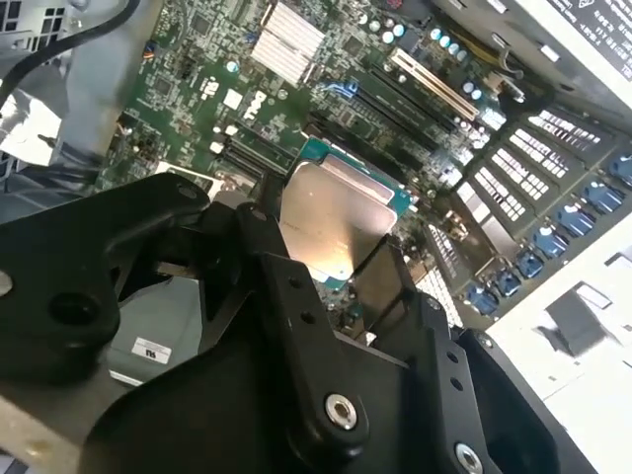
(1) is the cpu seen at (x=331, y=211) behind pixel (x=305, y=298) depth-wise
(Y/N)
Solution: Y
(2) is pixel (x=98, y=41) behind pixel (x=395, y=301) depth-wise
(Y/N)
Solution: Y
(3) is pixel (x=521, y=238) behind pixel (x=442, y=180) depth-wise
(Y/N)
Solution: N
(4) So how far away from us is pixel (x=303, y=78) in this picture?
Solution: approximately 316 mm
